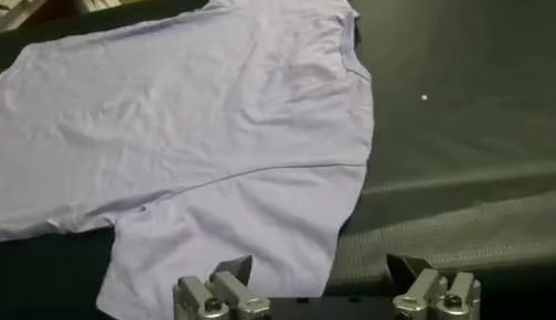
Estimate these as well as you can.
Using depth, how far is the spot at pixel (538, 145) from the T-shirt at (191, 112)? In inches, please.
A straight line from the spot at pixel (538, 145) to the T-shirt at (191, 112) would be 13.3 in long.
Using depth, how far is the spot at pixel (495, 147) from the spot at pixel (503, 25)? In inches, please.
A straight line from the spot at pixel (495, 147) to the spot at pixel (503, 25) would be 8.6 in long.
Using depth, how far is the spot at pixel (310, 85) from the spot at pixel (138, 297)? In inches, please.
A straight line from the spot at pixel (310, 85) to the spot at pixel (138, 297) would be 10.5 in long.
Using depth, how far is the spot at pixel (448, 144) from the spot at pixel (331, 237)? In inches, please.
A straight line from the spot at pixel (448, 144) to the spot at pixel (331, 237) would be 5.5 in long.
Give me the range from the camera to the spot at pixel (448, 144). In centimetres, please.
The range from the camera to the spot at pixel (448, 144) is 30.9 cm.
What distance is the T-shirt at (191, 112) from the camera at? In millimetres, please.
The distance from the camera to the T-shirt at (191, 112) is 409 mm.
